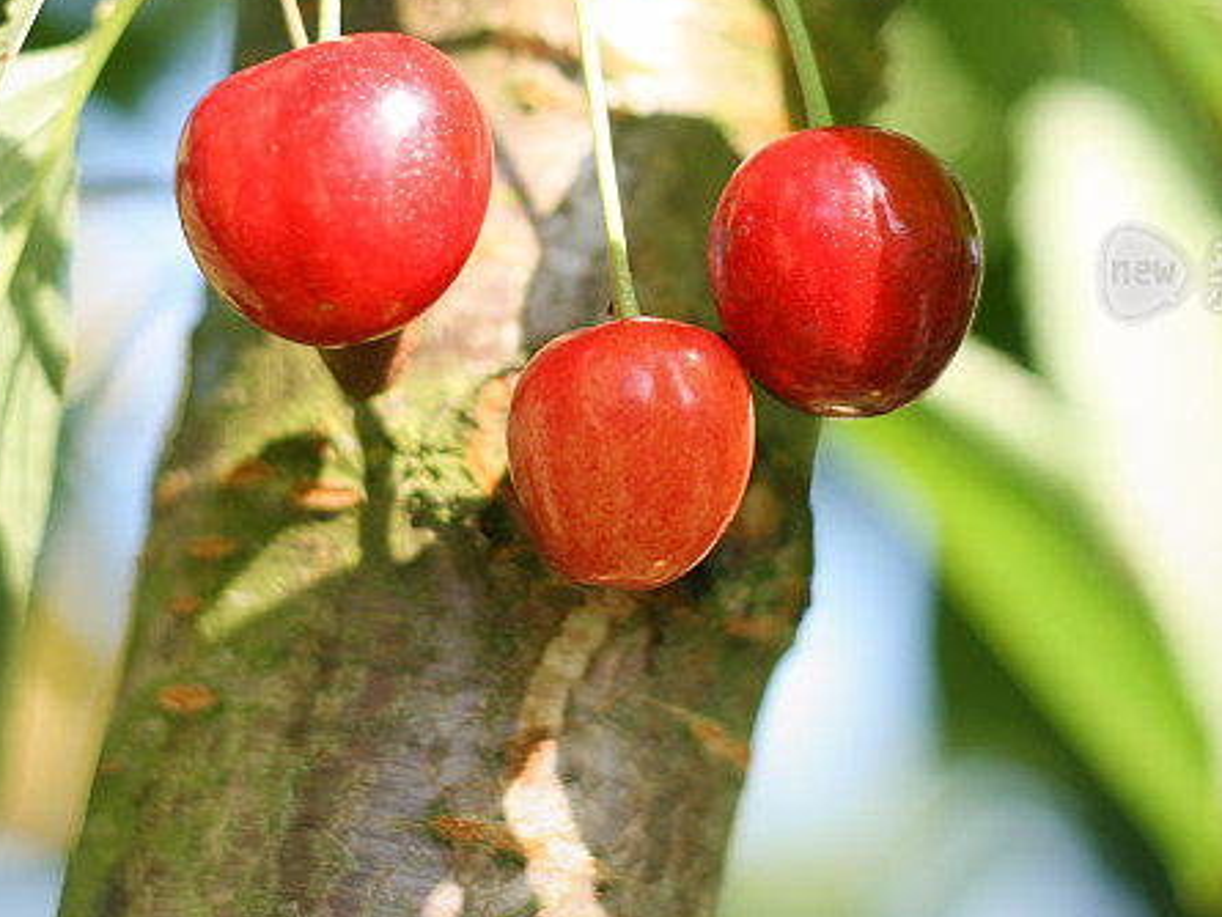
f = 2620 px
**need width of the cherry at (336, 185)
Reply in plain English.**
About 20 mm.

**please estimate depth for the cherry at (336, 185)
Reply in plain English.**
Depth: 164 mm.

